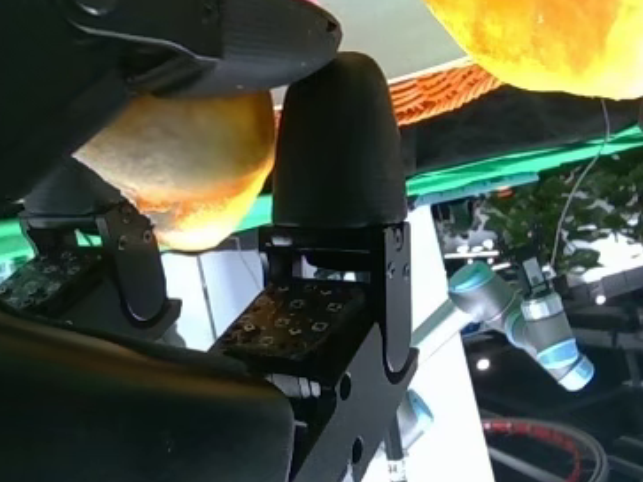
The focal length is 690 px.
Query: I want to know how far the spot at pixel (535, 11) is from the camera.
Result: That's 17 cm.
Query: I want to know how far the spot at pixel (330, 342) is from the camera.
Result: That's 11 cm.
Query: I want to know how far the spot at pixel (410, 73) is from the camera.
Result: That's 25 cm.
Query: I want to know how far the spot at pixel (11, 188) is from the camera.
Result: That's 7 cm.
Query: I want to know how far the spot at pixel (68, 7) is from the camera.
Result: That's 7 cm.
